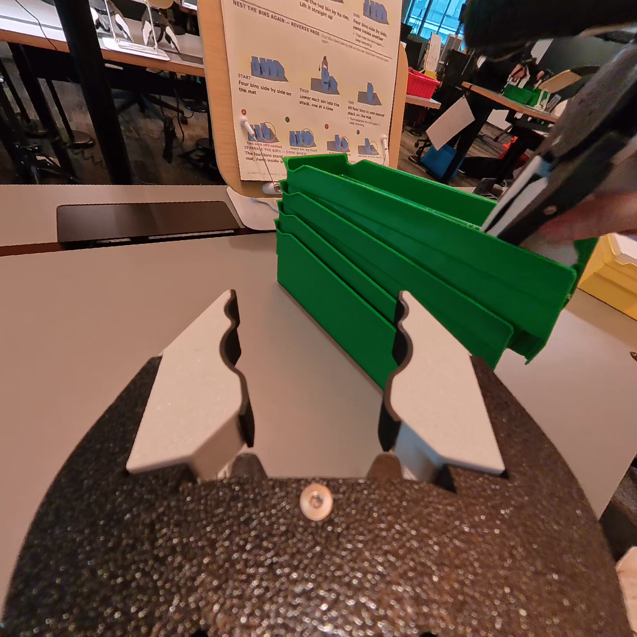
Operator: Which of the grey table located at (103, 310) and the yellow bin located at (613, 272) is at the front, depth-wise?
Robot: grey table
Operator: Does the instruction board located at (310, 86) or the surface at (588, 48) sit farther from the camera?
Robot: surface at (588, 48)
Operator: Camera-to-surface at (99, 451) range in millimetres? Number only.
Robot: 62
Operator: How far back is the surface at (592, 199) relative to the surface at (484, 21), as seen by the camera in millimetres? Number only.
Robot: 29
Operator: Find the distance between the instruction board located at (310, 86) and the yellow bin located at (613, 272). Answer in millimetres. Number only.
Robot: 775
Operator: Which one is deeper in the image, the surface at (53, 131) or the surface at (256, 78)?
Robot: surface at (53, 131)
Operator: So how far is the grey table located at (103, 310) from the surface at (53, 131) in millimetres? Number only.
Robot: 1732
